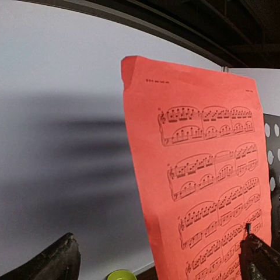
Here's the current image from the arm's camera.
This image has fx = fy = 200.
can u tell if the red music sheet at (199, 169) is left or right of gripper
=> Easy: right.
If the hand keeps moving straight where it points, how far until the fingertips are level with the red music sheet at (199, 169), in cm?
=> 9.1 centimetres ahead.
